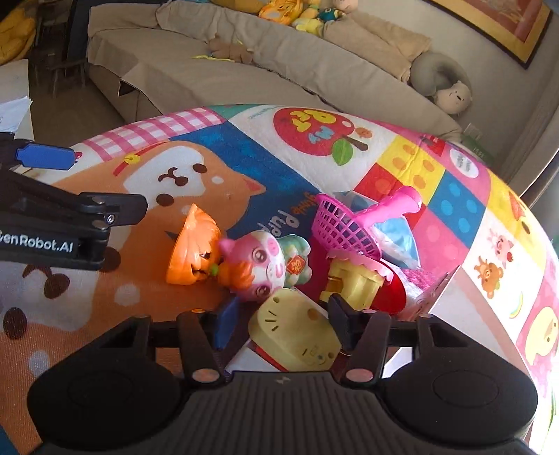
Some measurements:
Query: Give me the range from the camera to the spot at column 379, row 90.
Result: 89.6 cm
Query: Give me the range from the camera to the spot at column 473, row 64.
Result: 74.3 cm
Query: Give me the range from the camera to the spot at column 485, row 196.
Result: 34.7 cm
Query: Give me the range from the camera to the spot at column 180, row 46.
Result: 100.5 cm
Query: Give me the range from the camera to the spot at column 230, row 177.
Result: 27.0 cm
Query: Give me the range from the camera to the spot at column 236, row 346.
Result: 15.3 cm
